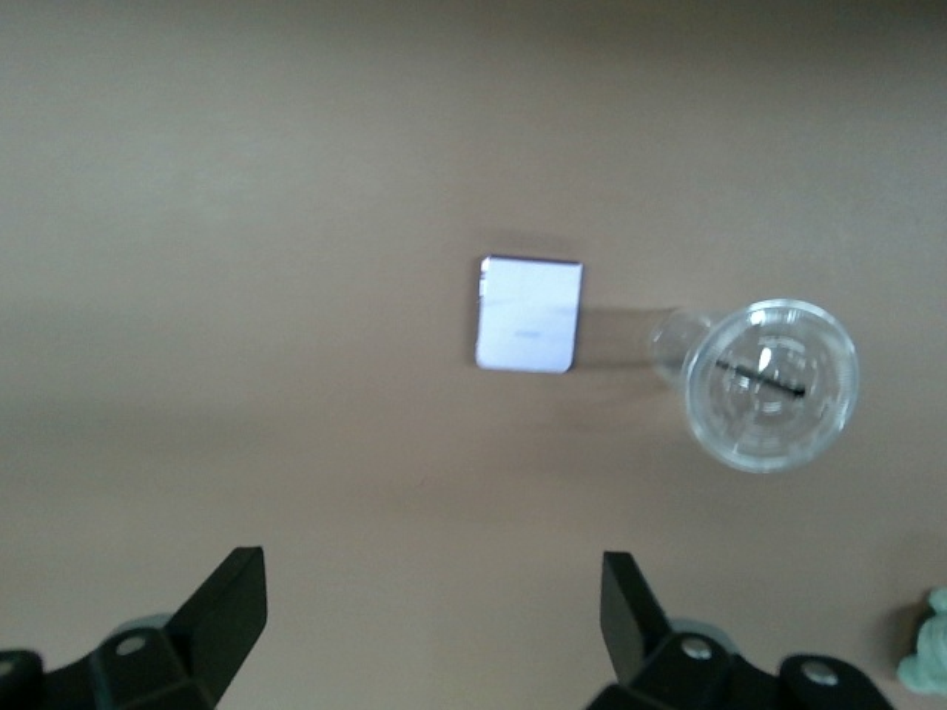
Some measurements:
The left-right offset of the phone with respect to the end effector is 5 cm to the right.
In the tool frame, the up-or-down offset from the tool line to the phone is 5 cm up.
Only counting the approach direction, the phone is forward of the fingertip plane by 30 cm.
